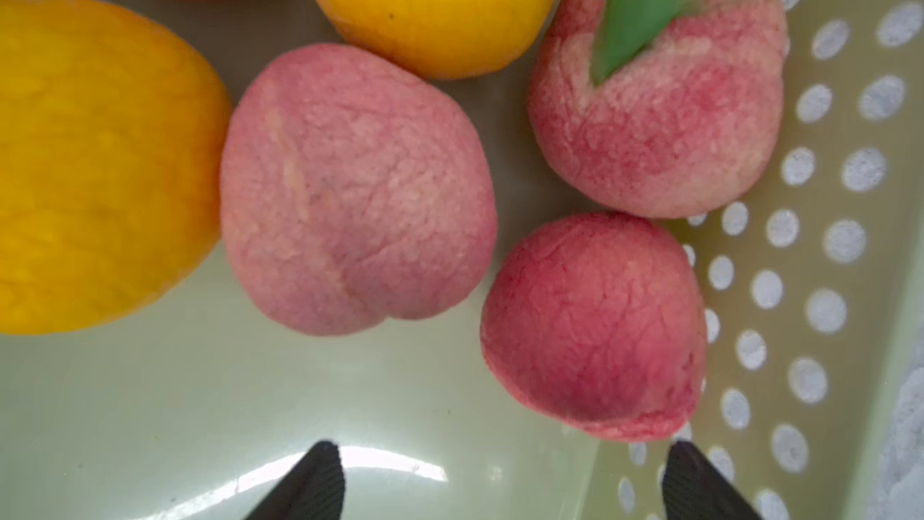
how much sideways and how much vertical for the gripper to target the red peach at [663, 139] Answer: right: 3.2 cm / up: 5.5 cm
Could you work out how far sideways the hand has to go to line up with the basket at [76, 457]? Answer: left: 12.4 cm
Given the gripper's current pointing direction, how far ahead of the fingertips is the basket? Answer: about 2.4 cm
What distance along the pointing axis separates the jaws from the red peach at [663, 139]? Answer: about 3.2 cm
